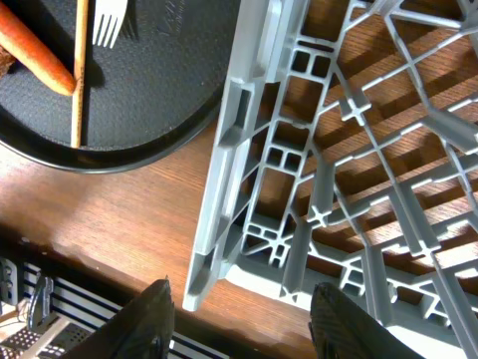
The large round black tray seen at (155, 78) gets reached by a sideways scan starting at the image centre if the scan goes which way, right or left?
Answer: left
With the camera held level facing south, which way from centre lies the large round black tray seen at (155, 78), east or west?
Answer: east
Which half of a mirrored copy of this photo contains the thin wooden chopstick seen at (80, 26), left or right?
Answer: right
